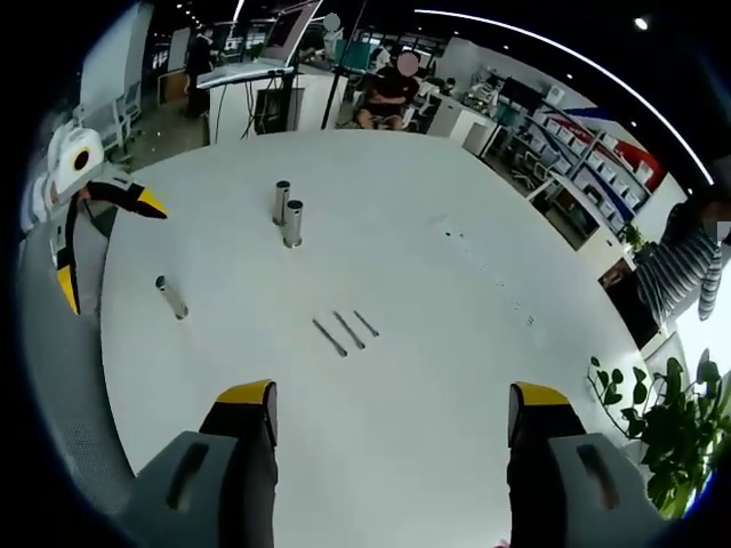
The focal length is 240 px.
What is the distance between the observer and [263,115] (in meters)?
1.757

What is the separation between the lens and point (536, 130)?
3.511m

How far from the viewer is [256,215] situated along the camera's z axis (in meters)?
0.324

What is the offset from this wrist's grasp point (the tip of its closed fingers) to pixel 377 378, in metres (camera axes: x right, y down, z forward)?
(-0.007, 0.042, 0.115)

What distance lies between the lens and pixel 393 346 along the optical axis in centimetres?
26.9

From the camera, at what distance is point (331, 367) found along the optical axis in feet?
0.767

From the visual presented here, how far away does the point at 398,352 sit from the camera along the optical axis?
0.875 ft

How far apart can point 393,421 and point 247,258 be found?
258mm

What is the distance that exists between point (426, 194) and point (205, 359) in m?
0.501

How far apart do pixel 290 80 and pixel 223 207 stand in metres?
0.603

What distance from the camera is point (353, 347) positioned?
25.4 centimetres

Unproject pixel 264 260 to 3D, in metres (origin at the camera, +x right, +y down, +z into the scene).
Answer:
(-0.148, -0.024, 0.283)

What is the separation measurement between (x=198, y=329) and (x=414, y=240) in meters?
0.336

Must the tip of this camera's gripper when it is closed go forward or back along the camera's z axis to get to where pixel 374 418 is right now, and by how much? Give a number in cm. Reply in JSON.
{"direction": "forward", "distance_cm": 8.8}

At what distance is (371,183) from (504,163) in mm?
4825

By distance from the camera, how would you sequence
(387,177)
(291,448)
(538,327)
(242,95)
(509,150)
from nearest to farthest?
(291,448), (538,327), (387,177), (242,95), (509,150)

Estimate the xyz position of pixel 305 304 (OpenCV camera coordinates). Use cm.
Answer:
(-8.6, 2.8, 26.7)

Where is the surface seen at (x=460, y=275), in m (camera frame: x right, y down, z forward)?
(0.130, -0.007, 0.379)

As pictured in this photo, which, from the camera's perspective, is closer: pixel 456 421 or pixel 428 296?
pixel 456 421

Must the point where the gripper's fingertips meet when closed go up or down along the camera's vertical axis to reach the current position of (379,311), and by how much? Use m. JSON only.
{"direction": "up", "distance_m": 0.024}

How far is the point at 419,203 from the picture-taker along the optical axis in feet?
1.546

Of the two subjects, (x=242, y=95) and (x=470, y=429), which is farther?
(x=242, y=95)

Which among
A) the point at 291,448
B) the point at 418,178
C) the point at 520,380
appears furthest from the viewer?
the point at 418,178

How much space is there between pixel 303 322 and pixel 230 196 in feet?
0.856

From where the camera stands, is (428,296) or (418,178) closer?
(428,296)

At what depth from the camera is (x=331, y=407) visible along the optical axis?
20.9 centimetres

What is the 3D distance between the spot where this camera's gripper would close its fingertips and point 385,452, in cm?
12.8
